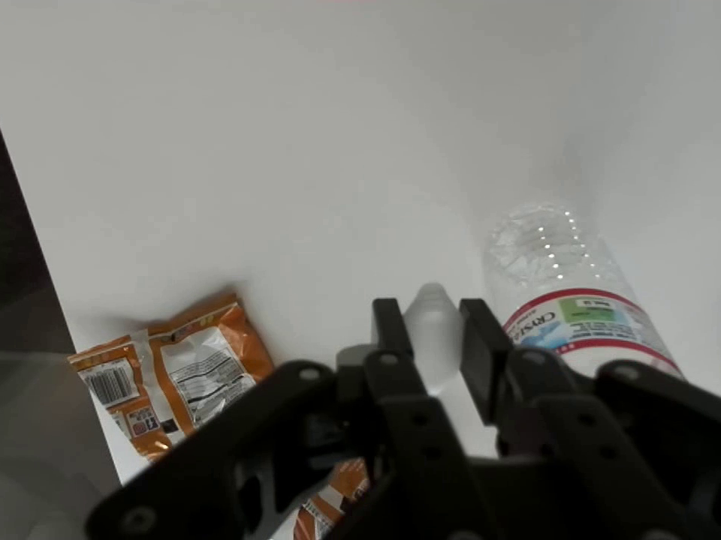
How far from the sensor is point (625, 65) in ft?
0.909

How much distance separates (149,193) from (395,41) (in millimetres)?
175

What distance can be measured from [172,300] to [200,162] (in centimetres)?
10.5

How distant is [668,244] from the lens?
0.320m

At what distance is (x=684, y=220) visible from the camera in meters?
0.312

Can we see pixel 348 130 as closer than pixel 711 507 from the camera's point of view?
No

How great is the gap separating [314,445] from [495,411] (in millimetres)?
48

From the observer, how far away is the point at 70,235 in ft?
1.192

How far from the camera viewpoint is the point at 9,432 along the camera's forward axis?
3.881 ft

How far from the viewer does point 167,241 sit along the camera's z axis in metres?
0.355

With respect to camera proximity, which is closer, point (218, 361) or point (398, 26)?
point (398, 26)

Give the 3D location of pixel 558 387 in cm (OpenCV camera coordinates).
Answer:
(4.2, 2.5, 11.9)

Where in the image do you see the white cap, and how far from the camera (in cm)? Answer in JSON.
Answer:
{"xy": [435, 347], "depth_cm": 16.6}

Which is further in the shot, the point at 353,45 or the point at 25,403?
the point at 25,403

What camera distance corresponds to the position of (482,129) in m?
0.299

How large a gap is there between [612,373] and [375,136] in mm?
214

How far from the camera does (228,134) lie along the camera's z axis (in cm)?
31.6

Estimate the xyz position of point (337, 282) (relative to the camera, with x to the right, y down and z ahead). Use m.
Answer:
(-0.015, 0.008, 0.355)

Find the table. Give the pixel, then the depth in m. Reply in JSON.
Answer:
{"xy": [261, 151], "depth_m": 0.319}
